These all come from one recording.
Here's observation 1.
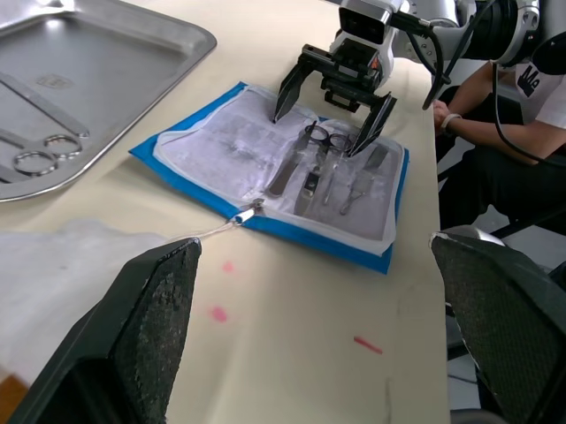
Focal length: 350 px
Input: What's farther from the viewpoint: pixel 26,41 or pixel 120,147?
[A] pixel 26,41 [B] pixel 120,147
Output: A
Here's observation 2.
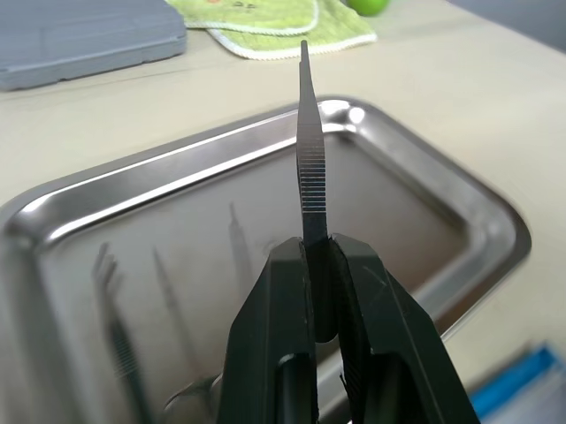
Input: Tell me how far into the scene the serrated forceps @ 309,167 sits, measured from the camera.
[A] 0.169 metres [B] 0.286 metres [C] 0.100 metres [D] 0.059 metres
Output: C
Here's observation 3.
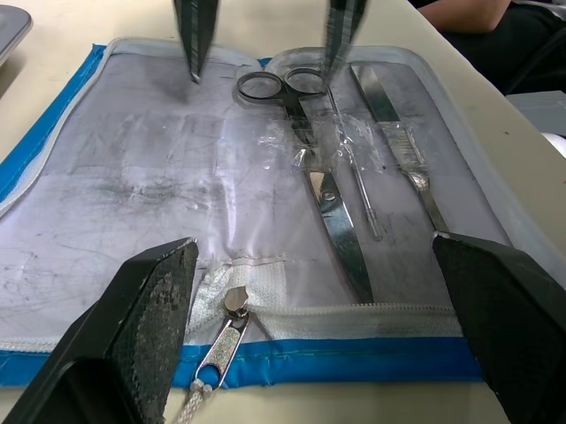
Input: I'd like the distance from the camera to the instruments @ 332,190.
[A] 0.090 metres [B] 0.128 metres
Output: B
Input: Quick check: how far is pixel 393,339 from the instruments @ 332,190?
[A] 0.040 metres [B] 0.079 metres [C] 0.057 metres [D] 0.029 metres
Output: C
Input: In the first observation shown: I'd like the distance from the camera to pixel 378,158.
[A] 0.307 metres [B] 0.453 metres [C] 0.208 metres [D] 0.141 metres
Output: A
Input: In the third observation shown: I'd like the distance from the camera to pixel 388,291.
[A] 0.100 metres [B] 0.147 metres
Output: A
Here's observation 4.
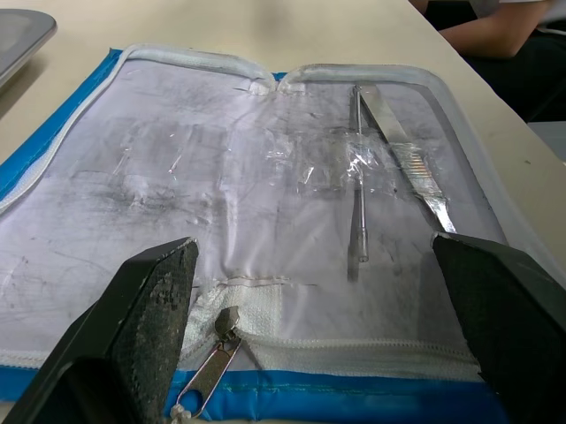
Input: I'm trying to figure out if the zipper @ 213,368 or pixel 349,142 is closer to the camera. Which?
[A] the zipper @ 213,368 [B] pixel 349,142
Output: A
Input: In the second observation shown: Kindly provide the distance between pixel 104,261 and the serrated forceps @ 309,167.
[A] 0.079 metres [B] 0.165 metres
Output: B
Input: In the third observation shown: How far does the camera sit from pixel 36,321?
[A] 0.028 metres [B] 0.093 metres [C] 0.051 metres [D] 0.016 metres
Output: B
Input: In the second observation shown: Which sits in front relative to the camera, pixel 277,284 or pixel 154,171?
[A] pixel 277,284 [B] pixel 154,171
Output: A
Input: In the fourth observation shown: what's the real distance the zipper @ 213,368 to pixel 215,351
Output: 0.004 metres
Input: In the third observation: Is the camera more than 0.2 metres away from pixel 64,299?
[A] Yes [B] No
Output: B
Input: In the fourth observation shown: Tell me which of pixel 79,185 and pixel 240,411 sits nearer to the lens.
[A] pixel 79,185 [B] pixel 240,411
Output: B
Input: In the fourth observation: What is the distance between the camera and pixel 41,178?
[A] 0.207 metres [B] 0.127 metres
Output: B
